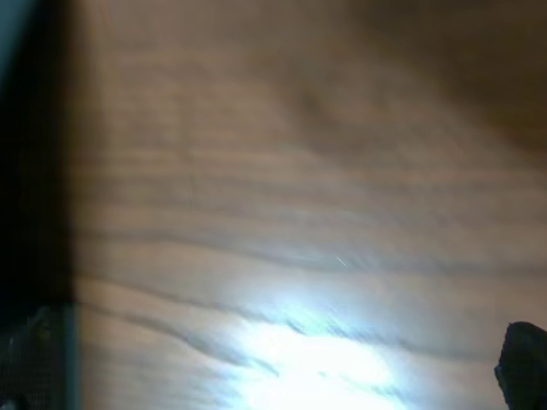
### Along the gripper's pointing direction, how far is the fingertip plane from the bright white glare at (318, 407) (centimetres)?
roughly 5.6 centimetres

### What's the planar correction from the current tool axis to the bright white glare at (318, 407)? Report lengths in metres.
right: 0.017 metres; down: 0.079 metres

